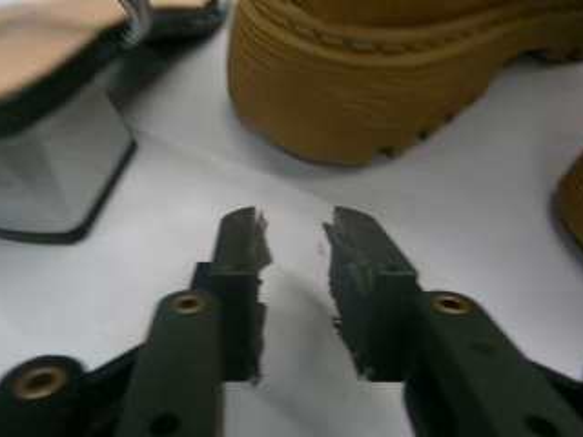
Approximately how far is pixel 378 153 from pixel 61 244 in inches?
4.72

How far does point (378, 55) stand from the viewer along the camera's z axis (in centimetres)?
12.0

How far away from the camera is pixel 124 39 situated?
13.0 centimetres

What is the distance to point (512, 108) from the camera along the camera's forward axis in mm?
180

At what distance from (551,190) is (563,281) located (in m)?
0.039

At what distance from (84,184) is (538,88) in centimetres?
19.9

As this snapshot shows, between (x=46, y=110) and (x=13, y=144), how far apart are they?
0.043ft

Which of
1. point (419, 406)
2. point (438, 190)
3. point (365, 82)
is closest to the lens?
point (419, 406)

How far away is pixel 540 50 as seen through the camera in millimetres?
196

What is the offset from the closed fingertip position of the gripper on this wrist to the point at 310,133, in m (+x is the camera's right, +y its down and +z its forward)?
(0.006, -0.035, 0.023)

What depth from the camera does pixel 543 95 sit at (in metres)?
0.187

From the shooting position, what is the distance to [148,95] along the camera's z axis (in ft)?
0.573

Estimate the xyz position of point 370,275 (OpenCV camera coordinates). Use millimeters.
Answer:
(15, 11, 75)

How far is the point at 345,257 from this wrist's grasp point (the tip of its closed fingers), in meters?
0.030

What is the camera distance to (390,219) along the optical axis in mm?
139

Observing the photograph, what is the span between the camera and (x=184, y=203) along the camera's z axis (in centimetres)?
13.9

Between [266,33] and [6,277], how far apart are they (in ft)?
0.369

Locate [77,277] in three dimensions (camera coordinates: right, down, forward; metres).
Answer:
(-0.067, 0.019, 0.119)

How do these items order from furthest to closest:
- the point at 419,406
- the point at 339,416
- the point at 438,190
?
1. the point at 438,190
2. the point at 339,416
3. the point at 419,406

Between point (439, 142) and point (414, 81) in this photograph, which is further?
point (439, 142)

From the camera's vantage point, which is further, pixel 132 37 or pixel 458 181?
pixel 458 181

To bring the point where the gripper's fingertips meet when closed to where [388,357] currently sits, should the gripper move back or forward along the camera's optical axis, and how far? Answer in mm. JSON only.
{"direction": "back", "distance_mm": 37}

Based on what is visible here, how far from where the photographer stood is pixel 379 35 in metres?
0.118

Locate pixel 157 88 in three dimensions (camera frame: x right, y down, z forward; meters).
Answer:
(-0.062, -0.060, 0.178)

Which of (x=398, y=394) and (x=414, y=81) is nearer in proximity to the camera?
(x=398, y=394)

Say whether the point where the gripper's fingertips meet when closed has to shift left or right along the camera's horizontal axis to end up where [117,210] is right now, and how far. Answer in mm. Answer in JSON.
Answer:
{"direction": "left", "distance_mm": 62}

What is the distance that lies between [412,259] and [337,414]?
5.4 centimetres
